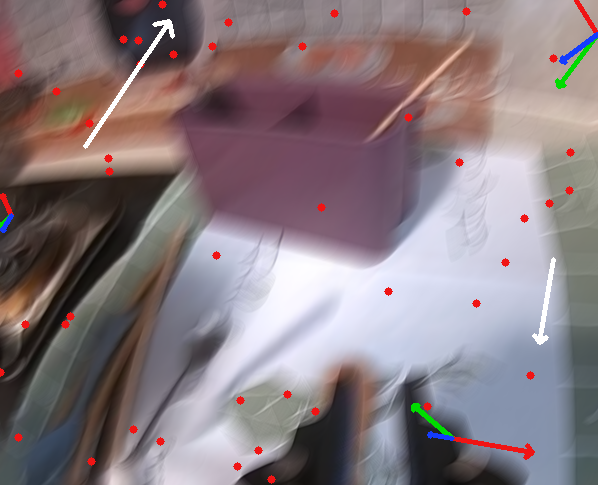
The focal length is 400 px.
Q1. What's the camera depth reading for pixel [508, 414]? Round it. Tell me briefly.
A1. Roughly 8 inches from the viewpoint.

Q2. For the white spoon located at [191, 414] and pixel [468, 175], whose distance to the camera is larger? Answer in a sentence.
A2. Pixel [468, 175] is further away.

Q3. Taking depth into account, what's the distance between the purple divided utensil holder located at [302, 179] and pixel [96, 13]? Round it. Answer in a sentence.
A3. I get 17 inches.

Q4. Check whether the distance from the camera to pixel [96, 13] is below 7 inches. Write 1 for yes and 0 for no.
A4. 0

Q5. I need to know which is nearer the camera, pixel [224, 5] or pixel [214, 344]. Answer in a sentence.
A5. Pixel [214, 344] is closest.

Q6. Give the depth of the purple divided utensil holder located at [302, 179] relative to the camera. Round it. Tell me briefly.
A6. Approximately 11 inches.

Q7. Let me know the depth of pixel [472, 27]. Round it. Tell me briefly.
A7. 13 inches or so.

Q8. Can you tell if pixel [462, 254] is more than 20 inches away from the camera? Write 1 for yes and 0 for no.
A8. 0

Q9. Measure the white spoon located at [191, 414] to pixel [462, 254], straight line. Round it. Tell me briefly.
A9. Around 9 inches.

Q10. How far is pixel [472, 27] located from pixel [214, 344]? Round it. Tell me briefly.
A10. Best guess: 14 inches.

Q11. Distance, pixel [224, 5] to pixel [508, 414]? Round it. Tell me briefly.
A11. roughly 18 inches

